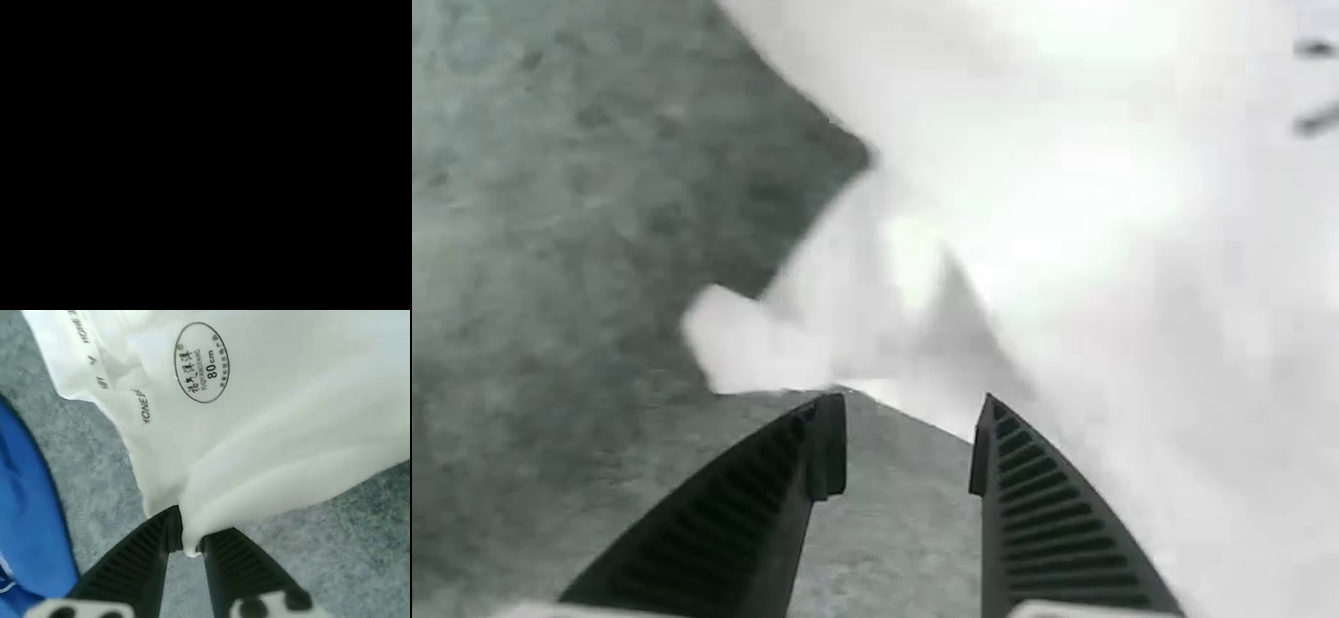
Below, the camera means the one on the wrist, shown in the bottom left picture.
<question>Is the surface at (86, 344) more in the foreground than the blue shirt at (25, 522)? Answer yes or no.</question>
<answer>yes</answer>
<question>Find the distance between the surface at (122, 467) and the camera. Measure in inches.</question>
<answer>around 7.3 in</answer>
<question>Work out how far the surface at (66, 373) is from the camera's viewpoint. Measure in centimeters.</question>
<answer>around 14.7 cm</answer>
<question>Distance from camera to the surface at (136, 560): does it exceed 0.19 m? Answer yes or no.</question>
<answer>no</answer>
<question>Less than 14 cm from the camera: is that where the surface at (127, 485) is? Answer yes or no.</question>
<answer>no</answer>
